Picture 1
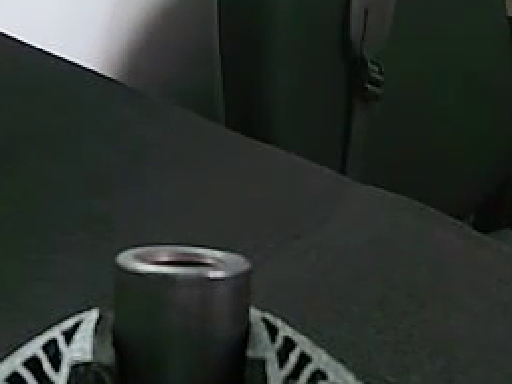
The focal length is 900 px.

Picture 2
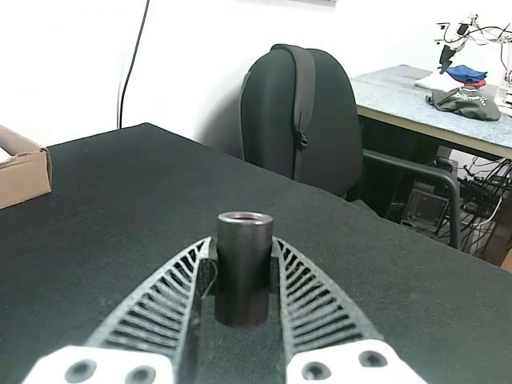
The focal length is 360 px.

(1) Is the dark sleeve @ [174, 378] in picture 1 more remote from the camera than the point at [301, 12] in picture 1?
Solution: no
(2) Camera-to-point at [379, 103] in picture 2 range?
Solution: 1345mm
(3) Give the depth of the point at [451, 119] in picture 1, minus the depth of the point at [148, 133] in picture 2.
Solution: 441mm
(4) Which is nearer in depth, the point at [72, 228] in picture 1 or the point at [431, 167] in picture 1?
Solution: the point at [72, 228] in picture 1
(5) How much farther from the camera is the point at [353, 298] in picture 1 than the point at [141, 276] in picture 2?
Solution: 95mm
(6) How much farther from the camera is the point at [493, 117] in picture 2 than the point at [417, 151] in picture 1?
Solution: 285mm
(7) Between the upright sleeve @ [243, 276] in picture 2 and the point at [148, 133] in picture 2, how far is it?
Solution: 527mm
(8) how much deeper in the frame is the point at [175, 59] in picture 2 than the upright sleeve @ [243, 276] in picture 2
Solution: 577mm
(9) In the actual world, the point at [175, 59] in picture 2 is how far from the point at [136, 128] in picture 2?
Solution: 177mm
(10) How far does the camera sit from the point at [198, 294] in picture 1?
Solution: 127mm
